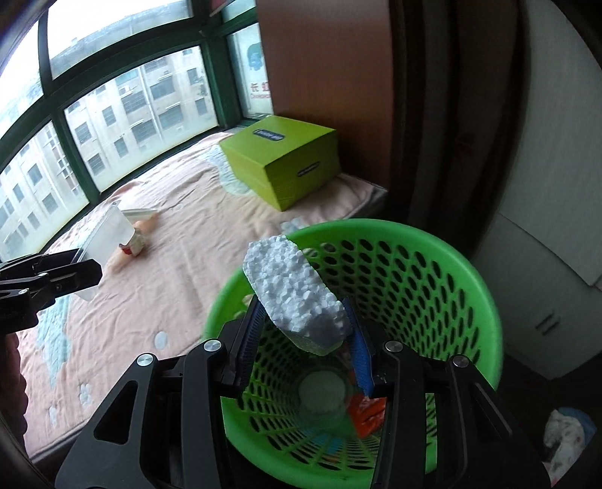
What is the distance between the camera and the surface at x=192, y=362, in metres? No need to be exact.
0.06 metres
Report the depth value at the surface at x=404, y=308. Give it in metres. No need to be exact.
0.30 metres
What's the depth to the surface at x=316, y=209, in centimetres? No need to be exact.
36 centimetres
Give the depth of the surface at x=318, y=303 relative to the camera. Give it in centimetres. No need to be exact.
9 centimetres
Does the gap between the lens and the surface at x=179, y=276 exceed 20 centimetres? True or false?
True
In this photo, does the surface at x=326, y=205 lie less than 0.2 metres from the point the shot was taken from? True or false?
False
